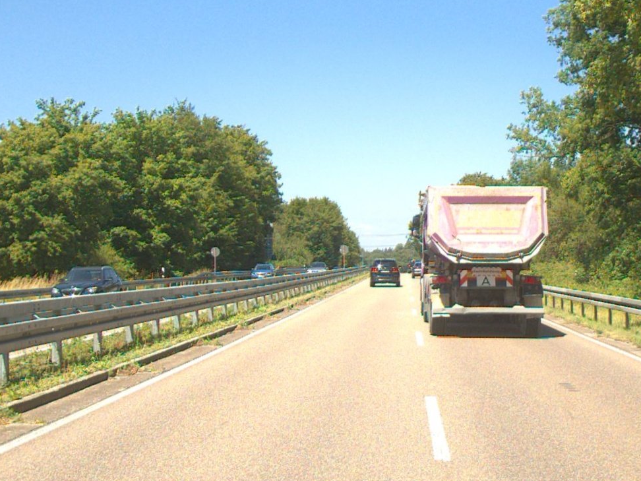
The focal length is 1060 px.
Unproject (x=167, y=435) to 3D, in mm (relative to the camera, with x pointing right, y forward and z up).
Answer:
(-1372, 9714, -1679)

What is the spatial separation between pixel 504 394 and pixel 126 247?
203ft

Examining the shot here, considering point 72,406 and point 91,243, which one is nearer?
point 72,406

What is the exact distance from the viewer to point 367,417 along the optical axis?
1076 centimetres

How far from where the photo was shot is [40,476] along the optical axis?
26.1 ft

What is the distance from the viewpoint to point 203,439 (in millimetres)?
9456

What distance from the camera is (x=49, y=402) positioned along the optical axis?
1187 cm

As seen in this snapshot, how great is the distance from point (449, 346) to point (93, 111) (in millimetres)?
55244

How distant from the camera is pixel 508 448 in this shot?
8907 mm

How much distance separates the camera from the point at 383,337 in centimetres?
2265

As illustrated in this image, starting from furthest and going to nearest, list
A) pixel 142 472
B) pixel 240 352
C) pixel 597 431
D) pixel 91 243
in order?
pixel 91 243 > pixel 240 352 > pixel 597 431 > pixel 142 472

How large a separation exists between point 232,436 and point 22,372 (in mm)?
5288

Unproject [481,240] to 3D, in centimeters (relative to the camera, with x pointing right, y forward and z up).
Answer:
(321, 2099, 0)

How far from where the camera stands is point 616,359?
17.4 meters

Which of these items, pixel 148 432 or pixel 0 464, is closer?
pixel 0 464

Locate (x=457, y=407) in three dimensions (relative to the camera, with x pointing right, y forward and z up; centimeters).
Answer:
(150, 1155, -174)

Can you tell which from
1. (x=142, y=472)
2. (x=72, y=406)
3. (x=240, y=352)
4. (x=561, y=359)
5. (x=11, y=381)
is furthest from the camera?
(x=240, y=352)

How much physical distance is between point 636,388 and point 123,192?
61.1 metres

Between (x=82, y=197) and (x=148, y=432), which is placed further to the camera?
(x=82, y=197)

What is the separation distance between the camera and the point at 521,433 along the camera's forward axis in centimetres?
968

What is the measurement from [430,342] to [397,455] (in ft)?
41.4

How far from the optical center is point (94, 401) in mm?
12311

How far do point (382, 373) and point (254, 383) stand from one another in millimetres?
2101
